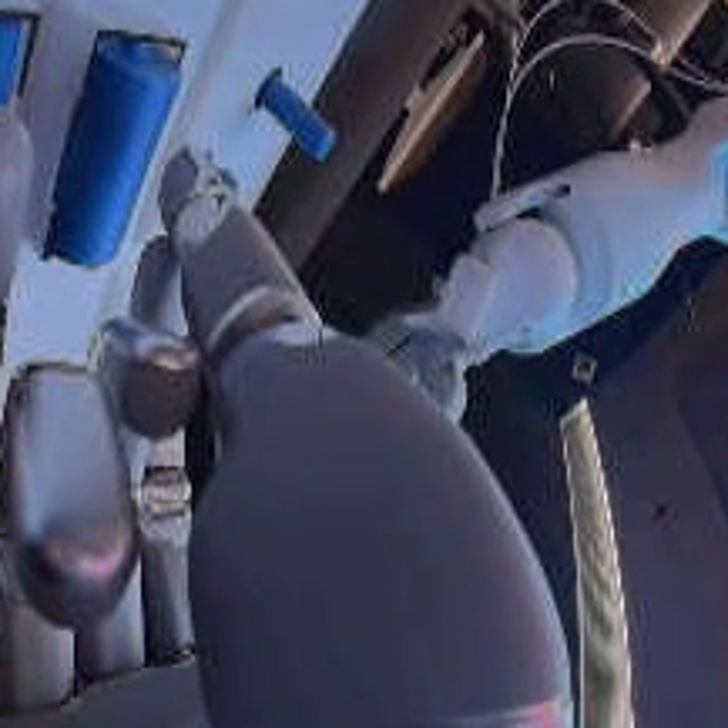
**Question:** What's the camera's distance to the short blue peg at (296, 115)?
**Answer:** 21.3 cm.

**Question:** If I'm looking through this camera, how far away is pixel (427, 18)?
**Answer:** 45.2 cm.

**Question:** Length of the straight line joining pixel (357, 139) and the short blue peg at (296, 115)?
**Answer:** 34.0 cm.

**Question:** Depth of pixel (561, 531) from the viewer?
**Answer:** 266.2 cm.

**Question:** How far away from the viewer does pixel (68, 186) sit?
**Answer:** 11.1 cm.

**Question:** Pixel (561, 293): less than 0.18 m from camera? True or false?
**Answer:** False.

